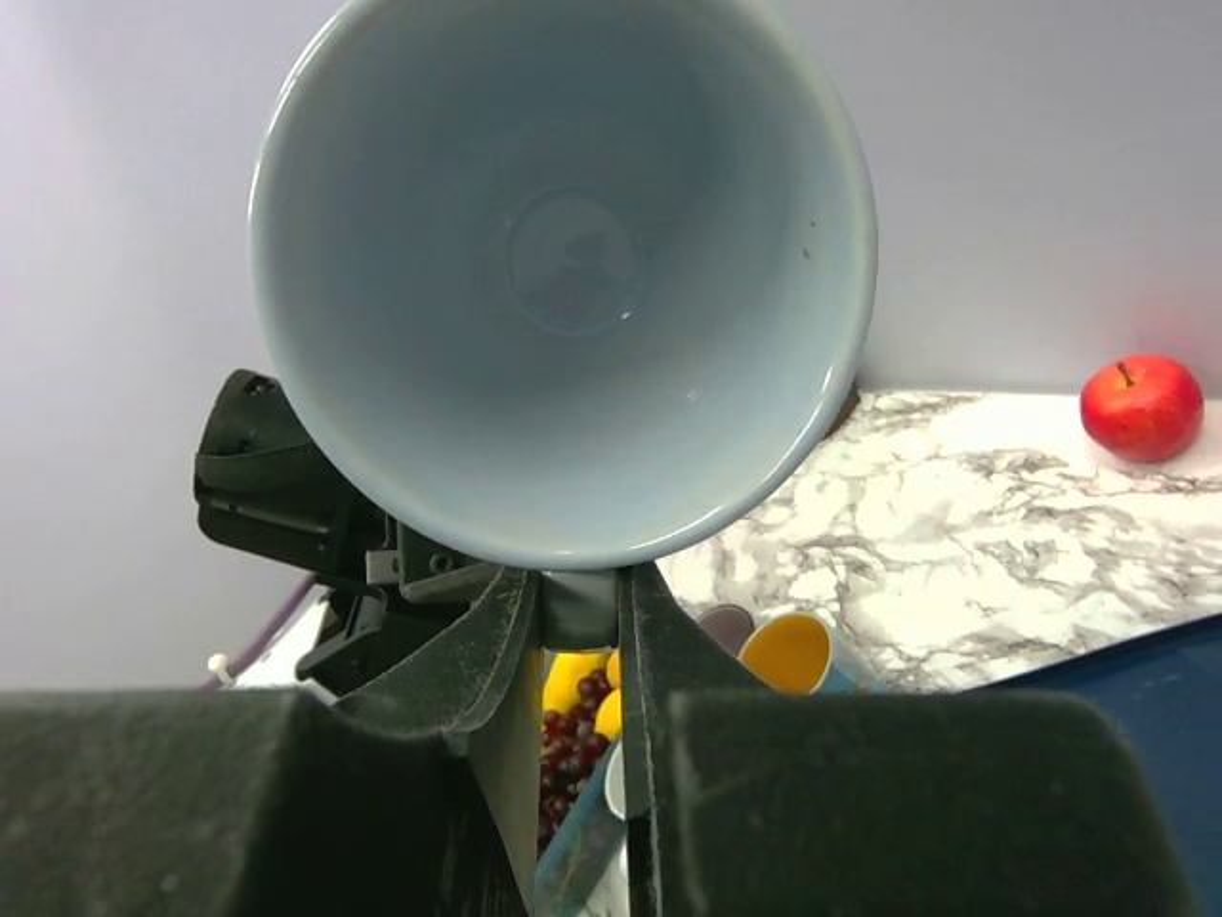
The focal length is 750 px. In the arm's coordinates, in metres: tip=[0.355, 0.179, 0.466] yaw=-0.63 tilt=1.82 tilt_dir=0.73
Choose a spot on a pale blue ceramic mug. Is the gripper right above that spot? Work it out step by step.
Pale blue ceramic mug: pixel (566, 237)
Where the gripper would land: (585, 561)
Error right in the image ≈ 0.032 m (measured parallel to the ground, though from here the point appears left of the landing spot)
Error up in the image ≈ 0.032 m
Image right, in the arm's axes = (cos(yaw), sin(yaw)) = (cos(-0.63), sin(-0.63)) = (0.808, -0.589)
Image up, in the arm's axes = (-sin(yaw), cos(yaw)) = (0.589, 0.808)
Move = error right × image right + error up × image up = 0.032 × (0.808, -0.589) + 0.032 × (0.589, 0.808) = (0.045, 0.007) m
Target = tip + move = (0.355, 0.179) + (0.045, 0.007) = (0.400, 0.186) m
Distance to move = √(0.045² + 0.007²) = 0.046 m
Lined up (within 0.02 m)? 0.046 ≥ 0.02, so no
